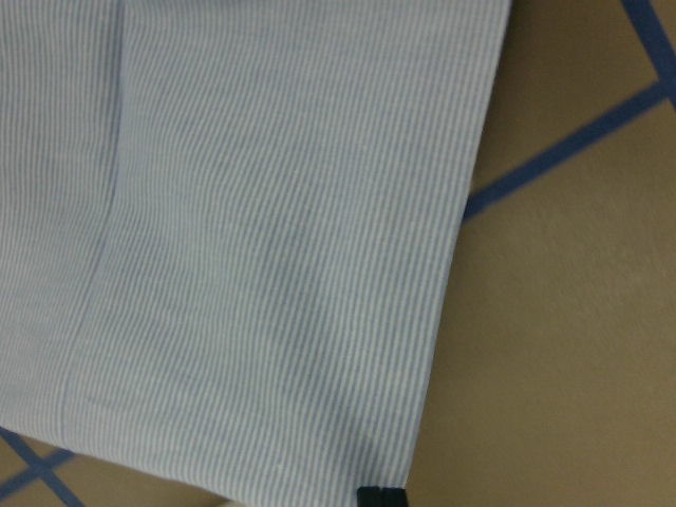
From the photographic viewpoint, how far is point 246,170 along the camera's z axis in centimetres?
21.1

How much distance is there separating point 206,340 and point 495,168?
15.4 centimetres

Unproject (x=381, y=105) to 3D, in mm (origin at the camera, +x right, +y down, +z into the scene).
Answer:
(17, -60, 199)

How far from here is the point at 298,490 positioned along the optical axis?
19.5 centimetres

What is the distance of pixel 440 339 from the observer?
245 millimetres

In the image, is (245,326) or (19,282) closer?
(245,326)

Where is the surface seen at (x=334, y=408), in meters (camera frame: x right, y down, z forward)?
(-0.002, 0.062, 0.192)

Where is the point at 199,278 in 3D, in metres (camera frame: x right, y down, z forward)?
(-0.064, 0.012, 0.225)

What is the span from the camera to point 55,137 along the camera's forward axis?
23.6cm

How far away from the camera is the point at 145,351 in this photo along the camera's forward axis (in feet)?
0.761

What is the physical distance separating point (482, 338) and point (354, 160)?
112 millimetres

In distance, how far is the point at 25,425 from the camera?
0.248m

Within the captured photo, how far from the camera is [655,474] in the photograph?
0.250 m

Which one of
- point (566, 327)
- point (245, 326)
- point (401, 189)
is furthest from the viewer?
point (566, 327)

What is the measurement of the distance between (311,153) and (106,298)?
12.3cm

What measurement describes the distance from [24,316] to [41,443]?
0.082 meters

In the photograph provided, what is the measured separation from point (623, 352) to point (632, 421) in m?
0.039

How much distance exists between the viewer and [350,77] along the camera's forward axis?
20.6cm

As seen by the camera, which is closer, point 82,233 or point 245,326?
point 245,326

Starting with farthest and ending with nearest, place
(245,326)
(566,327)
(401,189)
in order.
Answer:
(566,327) > (245,326) > (401,189)

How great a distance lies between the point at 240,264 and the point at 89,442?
0.121 meters

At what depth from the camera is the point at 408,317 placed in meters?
0.186

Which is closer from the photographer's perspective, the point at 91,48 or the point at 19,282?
the point at 91,48
